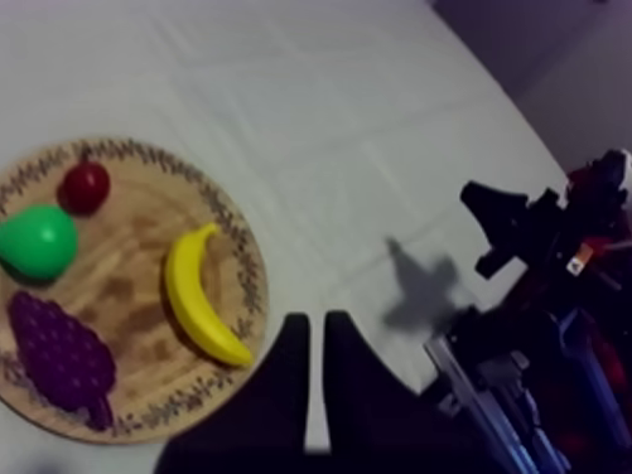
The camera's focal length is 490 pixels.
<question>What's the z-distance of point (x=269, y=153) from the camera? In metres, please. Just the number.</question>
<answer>0.665</answer>
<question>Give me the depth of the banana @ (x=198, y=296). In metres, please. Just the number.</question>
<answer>0.453</answer>
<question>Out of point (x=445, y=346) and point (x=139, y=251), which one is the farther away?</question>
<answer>point (x=445, y=346)</answer>
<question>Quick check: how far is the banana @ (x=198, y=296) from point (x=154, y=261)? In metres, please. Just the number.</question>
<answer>0.072</answer>
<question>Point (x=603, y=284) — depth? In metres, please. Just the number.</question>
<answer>0.453</answer>
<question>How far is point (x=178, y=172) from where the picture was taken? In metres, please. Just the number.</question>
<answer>0.545</answer>
